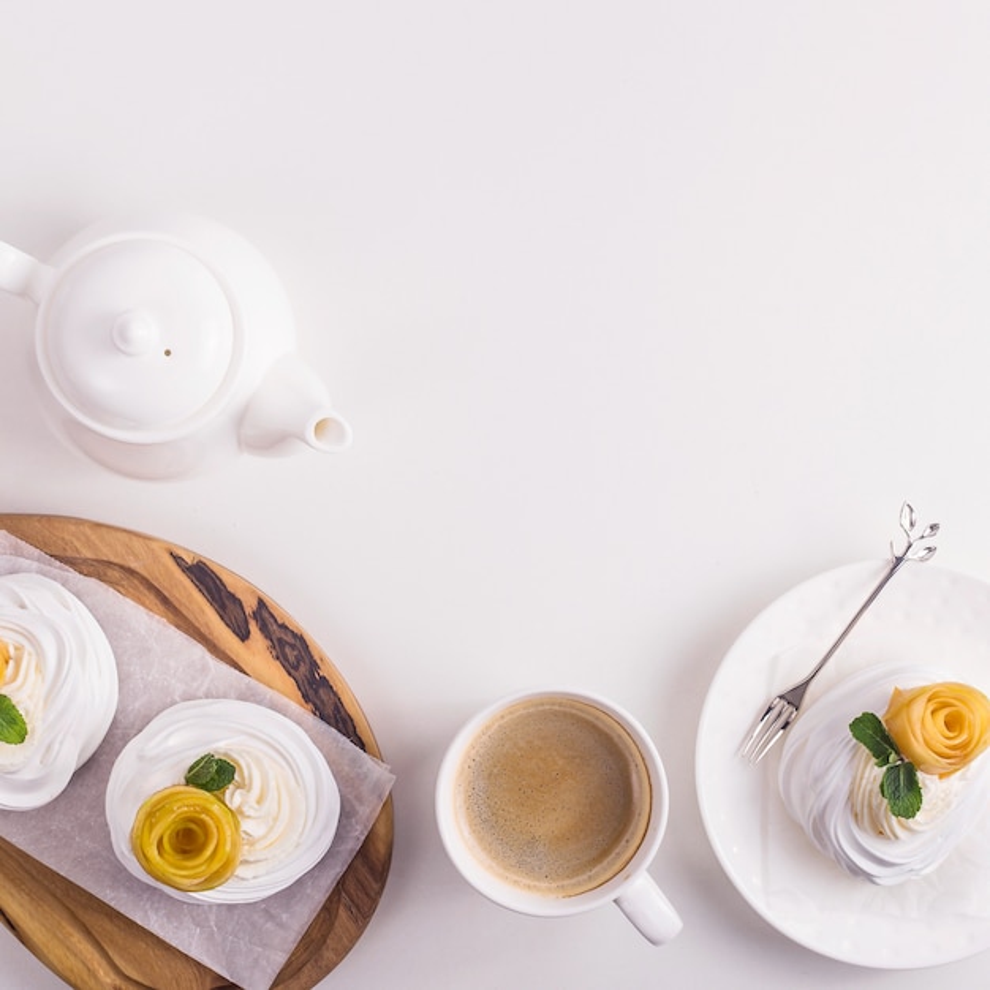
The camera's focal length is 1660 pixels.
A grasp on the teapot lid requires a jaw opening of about 7 centimeters.
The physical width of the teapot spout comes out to 3 centimeters.
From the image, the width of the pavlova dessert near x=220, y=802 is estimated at 9 centimeters.
